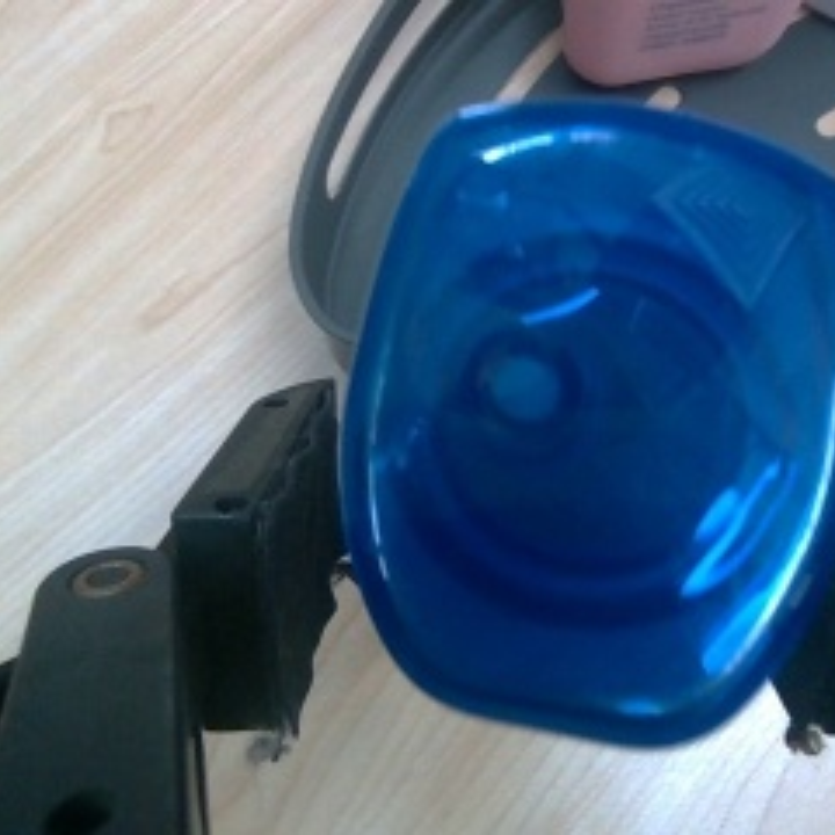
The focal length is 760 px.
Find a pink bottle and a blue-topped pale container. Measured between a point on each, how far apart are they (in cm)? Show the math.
Pink bottle: at (631, 40), depth ≈ 20.8 cm
Blue-topped pale container: at (554, 262), depth ≈ 8.3 cm
Offset in the image plane ≈ 9.5 cm
Depth offset = 20.8 - 8.3 = 12.5 cm
Distance = sqrt(offset in the image plane^2 + depth offset^2) = sqrt(9.5^2 + 12.5^2) = 15.7 cm
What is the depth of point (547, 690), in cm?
7.6
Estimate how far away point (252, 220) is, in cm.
23.3
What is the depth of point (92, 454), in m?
0.22
